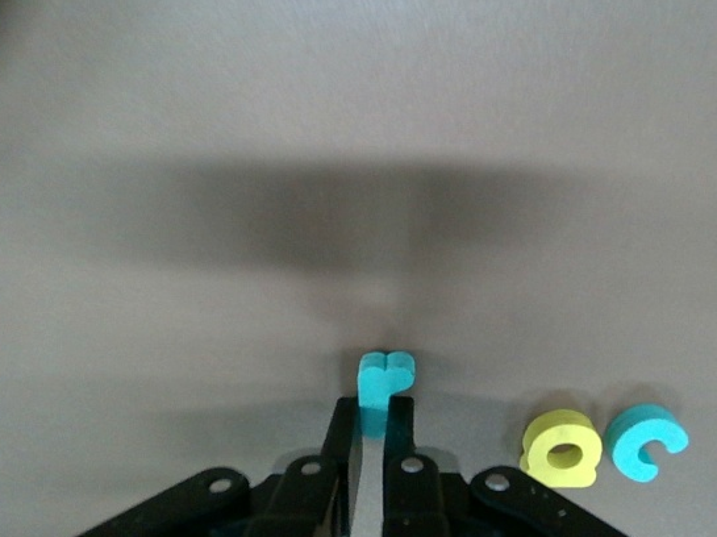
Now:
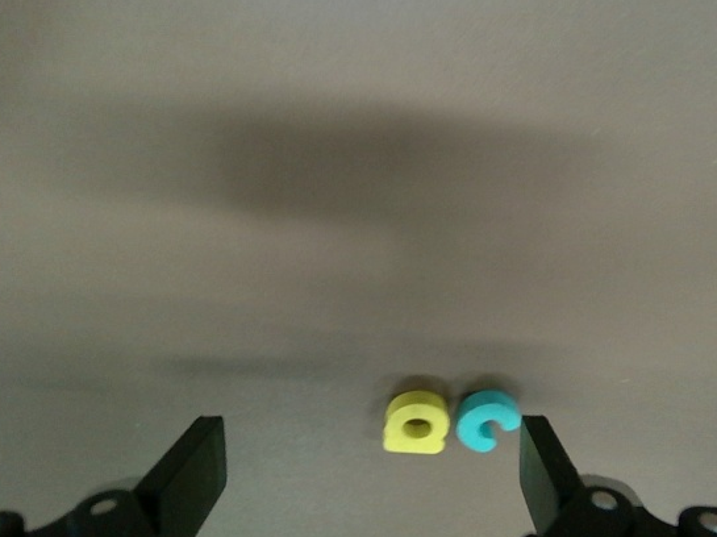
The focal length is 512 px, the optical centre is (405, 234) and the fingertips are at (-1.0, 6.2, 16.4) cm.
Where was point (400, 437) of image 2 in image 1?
[545, 468]
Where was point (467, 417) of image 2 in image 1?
[625, 438]
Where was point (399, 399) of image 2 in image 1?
[540, 421]
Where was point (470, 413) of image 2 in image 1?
[628, 433]
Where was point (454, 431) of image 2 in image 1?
[609, 456]
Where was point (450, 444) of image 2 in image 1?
[604, 473]
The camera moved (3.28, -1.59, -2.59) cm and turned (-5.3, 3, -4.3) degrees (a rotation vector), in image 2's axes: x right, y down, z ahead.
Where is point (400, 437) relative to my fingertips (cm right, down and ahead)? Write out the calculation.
Match in image 1: (545, 468)
Lens distortion: small
With the camera's turn undone = (545, 468) rotated by (5.3, -3, 4.3) degrees = (497, 419)
Parallax in x = 497 - 400 = 97 px
Pixels from centre = 497 - 405 = 92 px
Depth = (focal length * move right - pixels from centre * move ahead) / parallax = (512 * 3.28 - 92 * (-2.59)) / 97 = (1679.36 - (-238.28)) / 97 = 1917.64 / 97 = 19.8 cm
Right of the camera = (x - centre x) * depth / focal length = (400 - 405) * 19.8 / 512 = -0.2 cm
Down from the camera = (y - centre y) * depth / focal length = (437 - 234) * 19.8 / 512 = 7.9 cm
Offset = (right, down, depth) - fingertips = (-0.2, 7.9, 19.8) - (-1.0, 6.2, 16.4) = (0.8, 1.7, 3.4) cm
Would the fingertips close on that exact spot? no
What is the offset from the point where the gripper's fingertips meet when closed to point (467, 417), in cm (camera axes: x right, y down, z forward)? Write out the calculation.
Match in image 1: (625, 438)
Lens distortion: small
With the camera's turn undone = (625, 438) rotated by (5.3, -3, 4.3) degrees = (574, 395)
Parallax in x = 574 - 467 = 107 px
Pixels from centre = 574 - 405 = 169 px
Depth = (focal length * move right - pixels from centre * move ahead) / parallax = (512 * 3.28 - 169 * (-2.59)) / 107 = (1679.36 - (-437.71)) / 107 = 2117.07 / 107 = 19.8 cm
Right of the camera = (x - centre x) * depth / focal length = (467 - 405) * 19.8 / 512 = 2.4 cm
Down from the camera = (y - centre y) * depth / focal length = (417 - 234) * 19.8 / 512 = 7.1 cm
Offset = (right, down, depth) - fingertips = (2.4, 7.1, 19.8) - (-1.0, 6.2, 16.4) = (3.4, 0.9, 3.4) cm
Would the fingertips close on that exact spot? no
